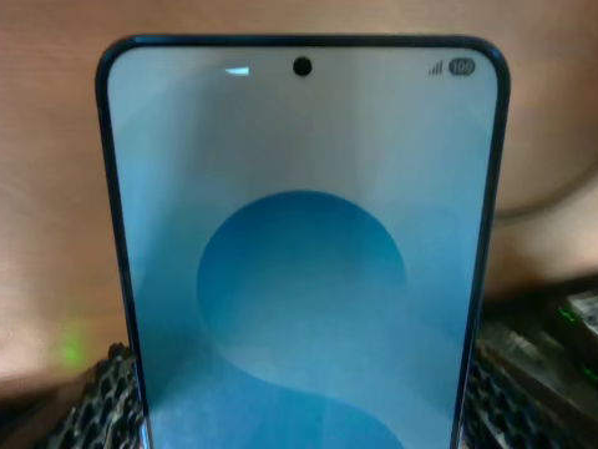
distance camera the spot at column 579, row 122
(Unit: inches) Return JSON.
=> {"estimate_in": 11}
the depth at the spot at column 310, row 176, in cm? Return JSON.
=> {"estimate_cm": 8}
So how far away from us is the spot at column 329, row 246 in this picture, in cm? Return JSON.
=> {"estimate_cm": 8}
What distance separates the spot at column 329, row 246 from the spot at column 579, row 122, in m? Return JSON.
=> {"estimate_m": 0.28}
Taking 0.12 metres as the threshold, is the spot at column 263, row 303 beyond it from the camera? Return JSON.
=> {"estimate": false}
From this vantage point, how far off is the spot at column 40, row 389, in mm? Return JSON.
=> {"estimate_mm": 299}
